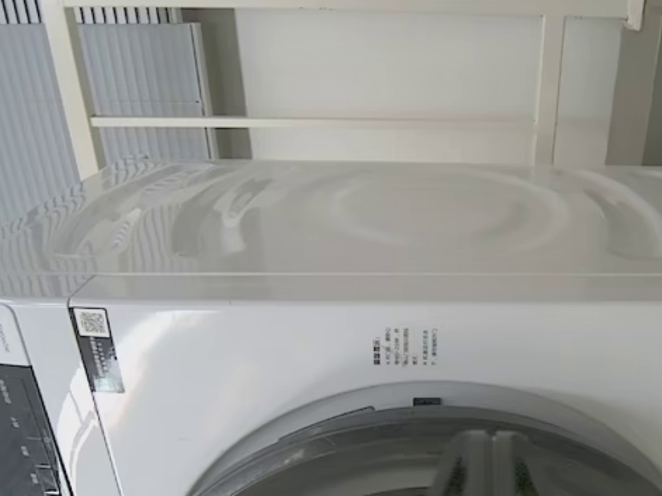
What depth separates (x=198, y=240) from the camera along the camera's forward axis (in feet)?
1.92

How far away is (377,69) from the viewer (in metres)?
1.18

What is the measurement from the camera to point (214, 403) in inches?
19.71

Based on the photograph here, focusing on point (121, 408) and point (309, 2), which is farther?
point (309, 2)

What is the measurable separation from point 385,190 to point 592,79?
63.6 cm

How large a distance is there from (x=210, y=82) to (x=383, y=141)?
0.29m

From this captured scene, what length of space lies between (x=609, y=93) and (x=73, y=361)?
0.97 m

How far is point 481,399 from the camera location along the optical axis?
1.491 ft

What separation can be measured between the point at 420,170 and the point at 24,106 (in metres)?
0.84

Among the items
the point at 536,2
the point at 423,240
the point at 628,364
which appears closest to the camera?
the point at 628,364

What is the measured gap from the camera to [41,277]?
0.54 m

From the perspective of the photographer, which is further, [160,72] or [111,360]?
[160,72]

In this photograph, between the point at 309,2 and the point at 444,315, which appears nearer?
the point at 444,315

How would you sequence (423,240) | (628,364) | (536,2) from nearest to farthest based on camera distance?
(628,364), (423,240), (536,2)

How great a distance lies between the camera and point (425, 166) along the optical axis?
765 mm

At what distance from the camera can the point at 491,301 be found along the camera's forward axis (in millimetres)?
454

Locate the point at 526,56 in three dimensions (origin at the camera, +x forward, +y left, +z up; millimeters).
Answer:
(1138, -319, 312)

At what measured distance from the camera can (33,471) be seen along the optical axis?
552 millimetres

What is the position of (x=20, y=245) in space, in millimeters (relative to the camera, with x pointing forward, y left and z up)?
(601, 238, -1)

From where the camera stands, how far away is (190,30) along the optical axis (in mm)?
1194

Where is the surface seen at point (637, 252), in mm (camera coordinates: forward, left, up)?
(513, -237, -1)

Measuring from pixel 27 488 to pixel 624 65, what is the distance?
1.02m

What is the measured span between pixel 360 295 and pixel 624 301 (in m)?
0.18
